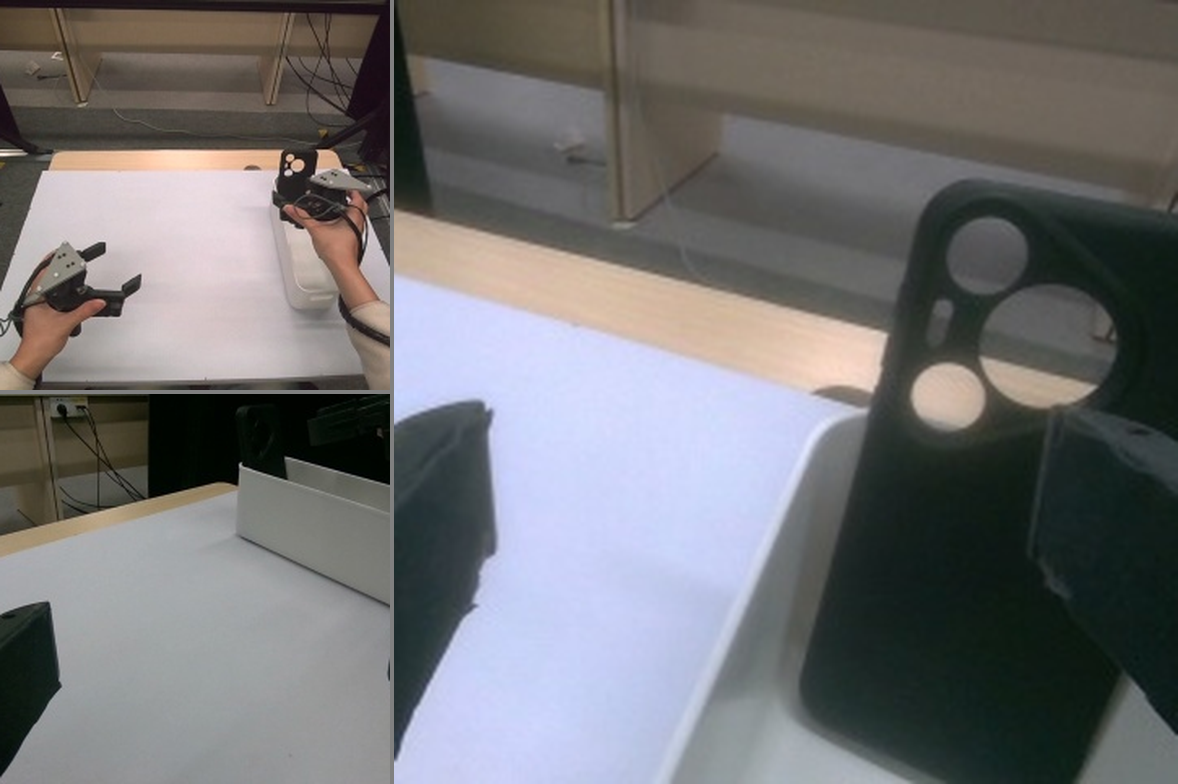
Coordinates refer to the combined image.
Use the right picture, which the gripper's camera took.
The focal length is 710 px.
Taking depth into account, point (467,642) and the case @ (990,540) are 0.175 m apart.
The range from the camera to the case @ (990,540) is 0.188 m.
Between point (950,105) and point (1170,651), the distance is 1.519 m.
